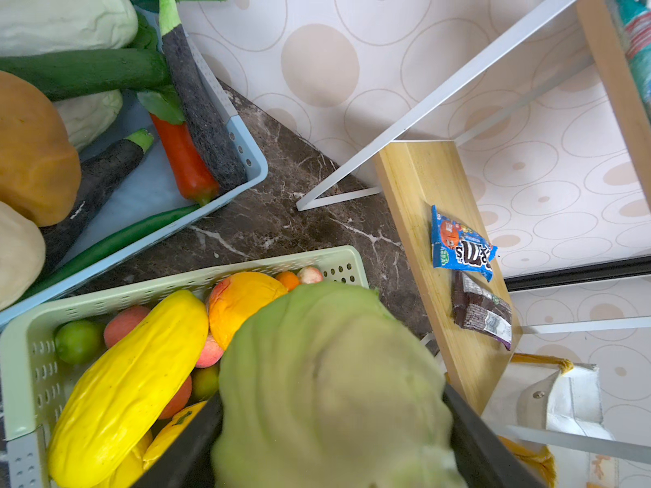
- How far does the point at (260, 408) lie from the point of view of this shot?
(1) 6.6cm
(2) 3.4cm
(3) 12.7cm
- 1
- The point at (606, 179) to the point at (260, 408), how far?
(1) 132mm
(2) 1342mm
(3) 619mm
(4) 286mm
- 3
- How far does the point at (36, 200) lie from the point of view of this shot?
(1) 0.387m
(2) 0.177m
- 2
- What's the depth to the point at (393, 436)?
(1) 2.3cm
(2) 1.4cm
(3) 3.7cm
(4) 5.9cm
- 4
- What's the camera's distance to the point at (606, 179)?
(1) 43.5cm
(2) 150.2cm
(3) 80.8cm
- 1
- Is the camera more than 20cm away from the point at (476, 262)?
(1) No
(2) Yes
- 2
